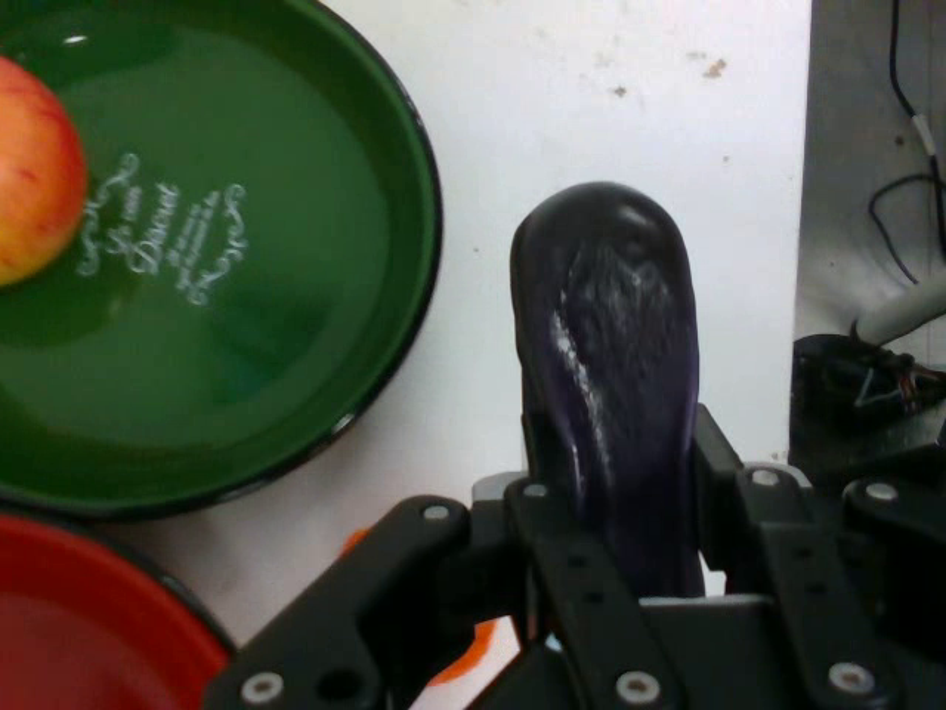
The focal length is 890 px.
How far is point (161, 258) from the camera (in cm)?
34.9
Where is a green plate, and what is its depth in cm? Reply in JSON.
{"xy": [223, 296], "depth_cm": 34.8}
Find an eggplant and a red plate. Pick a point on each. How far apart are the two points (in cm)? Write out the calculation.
Eggplant: at (606, 401), depth ~ 17.1 cm
Red plate: at (74, 638), depth ~ 30.1 cm
Offset in the image plane ~ 18.0 cm
Depth offset = 30.1 - 17.1 = 13.0 cm
Distance = sqrt(offset in the image plane**2 + depth offset**2) = sqrt(18.0**2 + 13.0**2) = 22.2 cm
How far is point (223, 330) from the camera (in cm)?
34.5
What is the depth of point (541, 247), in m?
0.18
